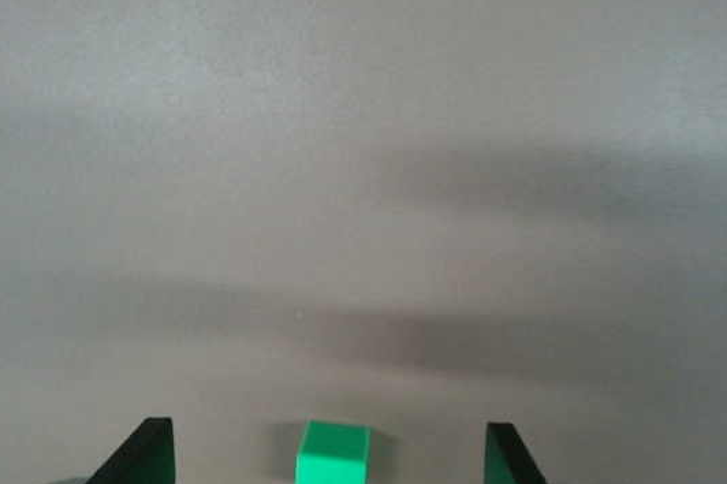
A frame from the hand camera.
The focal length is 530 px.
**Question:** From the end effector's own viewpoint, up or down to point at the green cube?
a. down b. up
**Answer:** a. down

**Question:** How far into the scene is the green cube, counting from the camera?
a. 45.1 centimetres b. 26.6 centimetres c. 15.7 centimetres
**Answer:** b. 26.6 centimetres

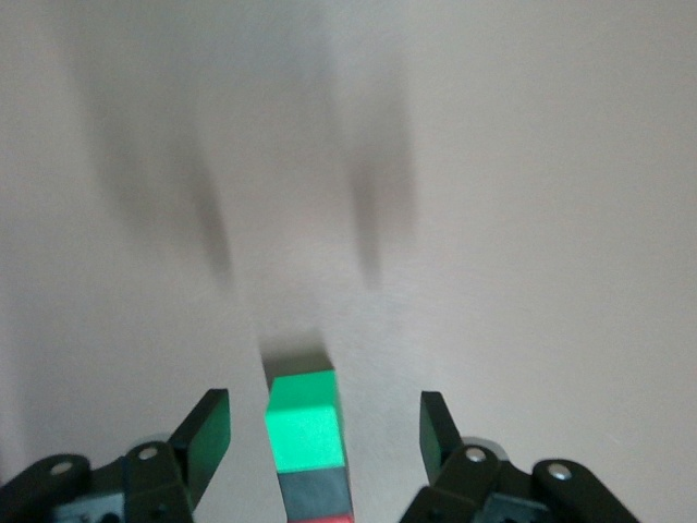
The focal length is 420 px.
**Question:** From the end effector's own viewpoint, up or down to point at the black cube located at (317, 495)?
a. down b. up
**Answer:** a. down

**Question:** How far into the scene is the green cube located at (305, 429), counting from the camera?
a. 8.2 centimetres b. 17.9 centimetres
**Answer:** b. 17.9 centimetres

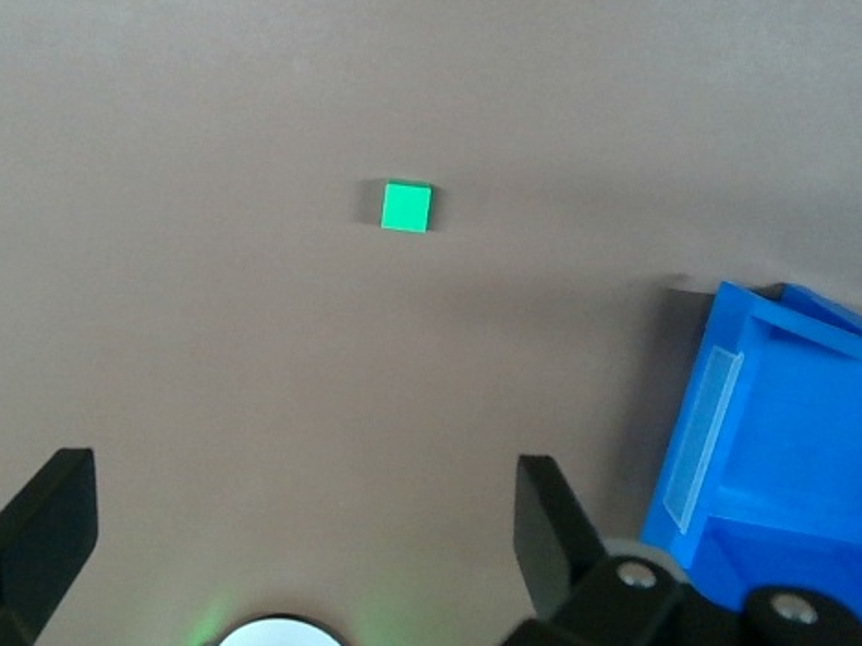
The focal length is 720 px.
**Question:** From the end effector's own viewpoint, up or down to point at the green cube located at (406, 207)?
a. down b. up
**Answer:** b. up

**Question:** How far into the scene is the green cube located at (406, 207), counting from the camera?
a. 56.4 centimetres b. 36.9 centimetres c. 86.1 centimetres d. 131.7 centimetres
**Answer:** a. 56.4 centimetres

